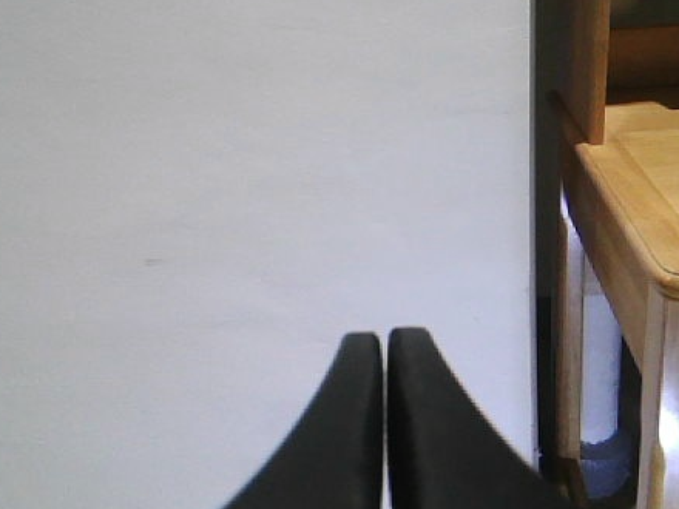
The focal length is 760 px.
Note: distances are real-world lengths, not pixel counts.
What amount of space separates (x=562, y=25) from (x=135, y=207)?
1.782 ft

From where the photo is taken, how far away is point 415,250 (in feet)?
2.936

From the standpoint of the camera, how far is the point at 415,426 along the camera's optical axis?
9.0 cm

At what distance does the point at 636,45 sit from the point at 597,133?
227 millimetres

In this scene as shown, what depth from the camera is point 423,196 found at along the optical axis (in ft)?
2.829

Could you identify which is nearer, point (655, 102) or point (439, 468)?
point (439, 468)

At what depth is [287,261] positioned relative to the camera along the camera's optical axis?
915 millimetres

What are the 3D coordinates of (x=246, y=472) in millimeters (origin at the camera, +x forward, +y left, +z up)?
(1069, 123, -290)

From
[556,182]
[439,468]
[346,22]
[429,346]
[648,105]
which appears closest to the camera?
[439,468]

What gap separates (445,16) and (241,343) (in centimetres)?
46.9

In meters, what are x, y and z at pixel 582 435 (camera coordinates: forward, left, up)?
(1.283, -0.402, -0.298)

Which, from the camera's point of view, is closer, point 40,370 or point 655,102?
point 655,102

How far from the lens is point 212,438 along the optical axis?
3.434 feet

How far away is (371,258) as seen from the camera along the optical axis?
2.967 feet

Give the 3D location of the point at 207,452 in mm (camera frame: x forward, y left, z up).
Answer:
(1059, 173, -261)

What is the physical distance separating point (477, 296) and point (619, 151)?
239 mm

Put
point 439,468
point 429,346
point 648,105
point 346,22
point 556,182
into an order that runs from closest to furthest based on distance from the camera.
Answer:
point 439,468 < point 429,346 < point 346,22 < point 648,105 < point 556,182

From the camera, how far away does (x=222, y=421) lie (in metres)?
1.032

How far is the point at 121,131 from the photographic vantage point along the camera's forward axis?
85.8cm

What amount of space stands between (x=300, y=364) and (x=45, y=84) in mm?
442

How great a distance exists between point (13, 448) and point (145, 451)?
7.04 inches

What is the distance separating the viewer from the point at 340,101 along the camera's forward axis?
82.0 cm

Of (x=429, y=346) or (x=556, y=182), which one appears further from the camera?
(x=556, y=182)
